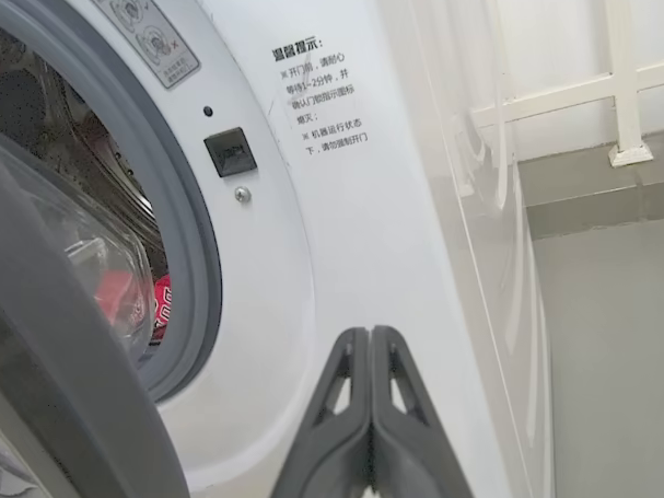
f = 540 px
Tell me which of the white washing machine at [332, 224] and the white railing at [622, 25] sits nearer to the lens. the white washing machine
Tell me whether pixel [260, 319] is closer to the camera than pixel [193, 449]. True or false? true
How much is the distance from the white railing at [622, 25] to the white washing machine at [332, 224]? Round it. 1.01 meters
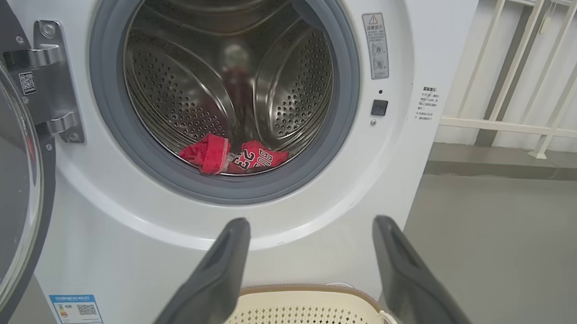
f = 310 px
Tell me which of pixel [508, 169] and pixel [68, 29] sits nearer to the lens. pixel [68, 29]
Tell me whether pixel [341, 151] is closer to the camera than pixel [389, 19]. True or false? false
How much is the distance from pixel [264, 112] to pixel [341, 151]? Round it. 0.36 meters
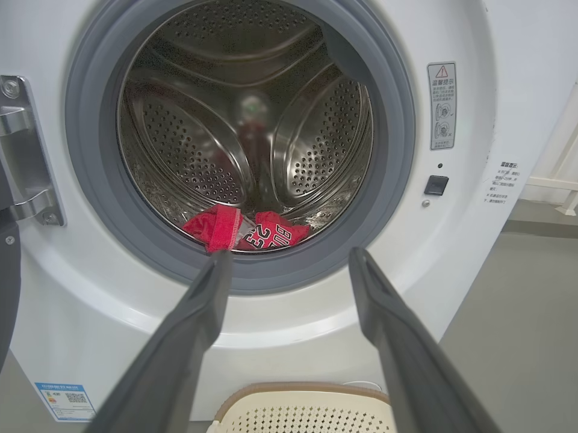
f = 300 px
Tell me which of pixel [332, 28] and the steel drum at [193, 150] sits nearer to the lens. pixel [332, 28]
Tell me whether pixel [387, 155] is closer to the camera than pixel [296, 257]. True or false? true
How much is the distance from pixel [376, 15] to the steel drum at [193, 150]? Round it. 0.49 meters
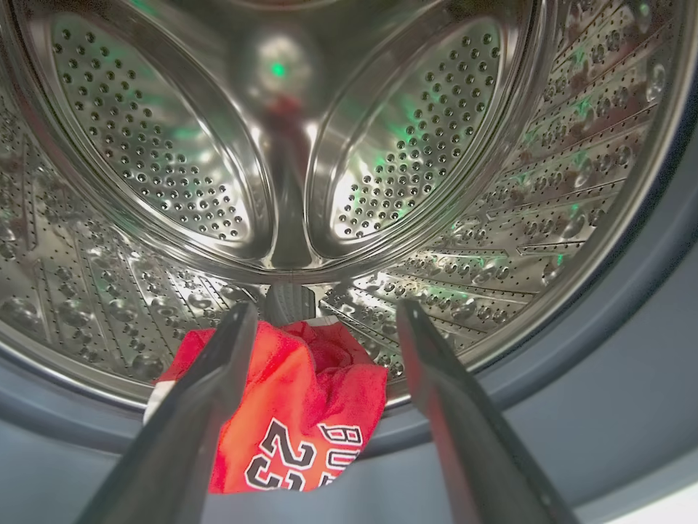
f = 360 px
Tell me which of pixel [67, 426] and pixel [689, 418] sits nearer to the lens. pixel [689, 418]
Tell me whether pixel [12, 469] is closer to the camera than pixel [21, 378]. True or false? true
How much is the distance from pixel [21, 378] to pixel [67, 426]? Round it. 0.04 meters
